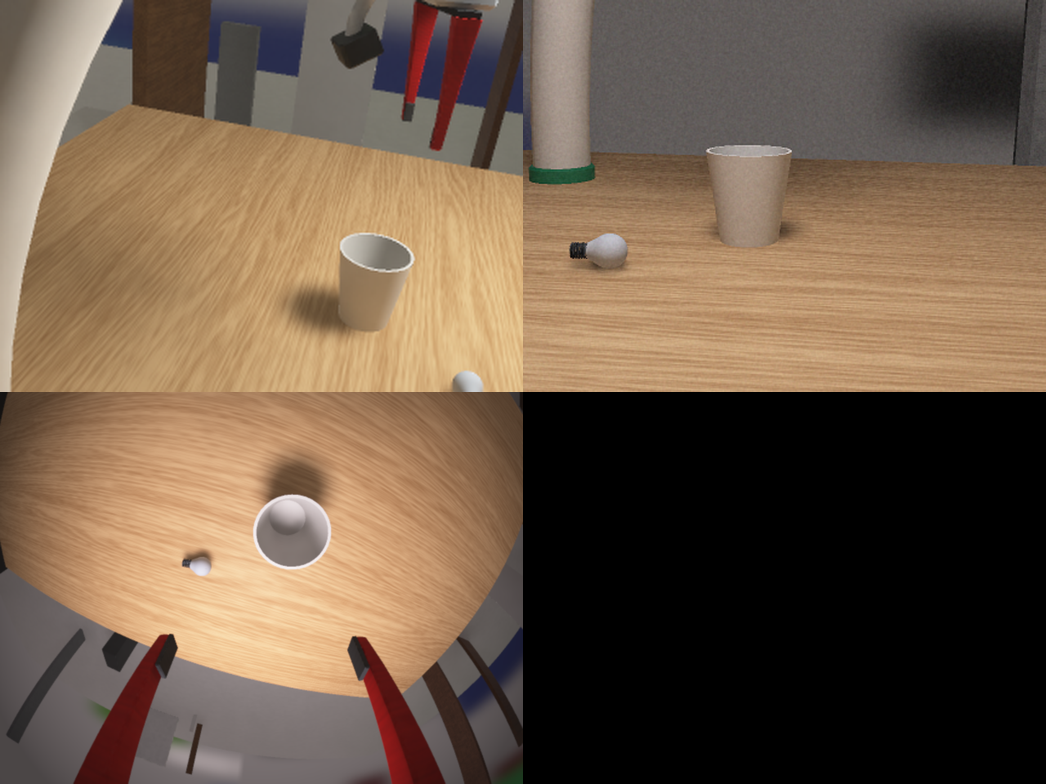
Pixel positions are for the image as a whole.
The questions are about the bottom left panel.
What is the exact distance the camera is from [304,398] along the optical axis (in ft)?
0.636

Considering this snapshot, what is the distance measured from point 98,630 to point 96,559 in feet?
6.835

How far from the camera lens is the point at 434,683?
103.1 centimetres

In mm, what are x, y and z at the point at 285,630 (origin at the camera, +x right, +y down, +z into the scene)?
(45, 80, 386)

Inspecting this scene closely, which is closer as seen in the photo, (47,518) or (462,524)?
(462,524)

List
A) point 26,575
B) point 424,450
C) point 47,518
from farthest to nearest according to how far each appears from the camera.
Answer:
point 26,575, point 47,518, point 424,450

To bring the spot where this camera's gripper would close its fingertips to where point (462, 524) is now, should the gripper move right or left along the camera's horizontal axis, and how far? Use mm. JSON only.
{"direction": "right", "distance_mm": 372}

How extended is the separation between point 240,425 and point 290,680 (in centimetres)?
51.0

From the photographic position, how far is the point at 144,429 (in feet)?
0.704

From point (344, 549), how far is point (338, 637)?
18.1 centimetres

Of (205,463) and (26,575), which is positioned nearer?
(205,463)

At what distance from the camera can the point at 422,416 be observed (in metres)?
0.176

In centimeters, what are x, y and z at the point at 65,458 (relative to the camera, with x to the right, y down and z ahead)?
(-36.9, -24.4, 22.0)

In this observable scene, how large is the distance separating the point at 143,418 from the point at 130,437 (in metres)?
0.036

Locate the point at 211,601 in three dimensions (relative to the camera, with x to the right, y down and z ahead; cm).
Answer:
(-8.8, 2.3, 36.1)

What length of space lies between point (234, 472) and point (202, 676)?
6.775 feet

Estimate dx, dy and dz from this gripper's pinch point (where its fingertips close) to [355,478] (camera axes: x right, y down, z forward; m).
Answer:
(0.129, -0.176, 0.157)

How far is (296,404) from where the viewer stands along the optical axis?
0.654 feet

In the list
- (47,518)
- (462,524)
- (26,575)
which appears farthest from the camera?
(26,575)

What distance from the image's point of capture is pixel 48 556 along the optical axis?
1.070 feet

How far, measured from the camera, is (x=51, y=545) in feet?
1.024

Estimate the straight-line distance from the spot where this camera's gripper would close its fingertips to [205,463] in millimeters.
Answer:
262

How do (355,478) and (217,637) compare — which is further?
(217,637)

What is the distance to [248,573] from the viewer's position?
1.083ft

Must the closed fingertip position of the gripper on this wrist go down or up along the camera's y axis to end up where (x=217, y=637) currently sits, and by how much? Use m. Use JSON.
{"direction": "down", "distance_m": 0.073}

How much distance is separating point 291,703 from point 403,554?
7.580ft

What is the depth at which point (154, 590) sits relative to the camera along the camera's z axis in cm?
35.5
